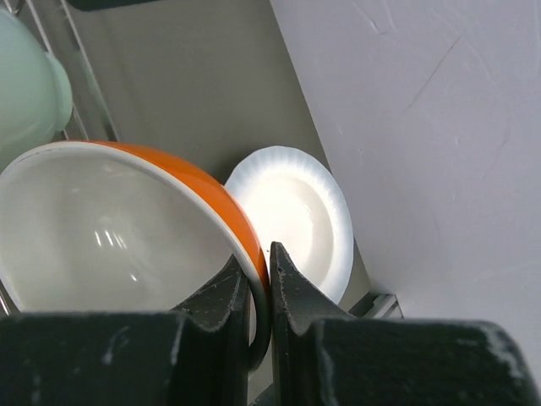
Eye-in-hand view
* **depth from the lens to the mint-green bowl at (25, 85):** 0.170 meters
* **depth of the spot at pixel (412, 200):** 0.477 meters
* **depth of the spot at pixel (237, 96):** 0.411 meters
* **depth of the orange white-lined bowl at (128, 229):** 0.172 meters
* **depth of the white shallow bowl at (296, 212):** 0.423 meters
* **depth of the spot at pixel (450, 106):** 0.403 meters
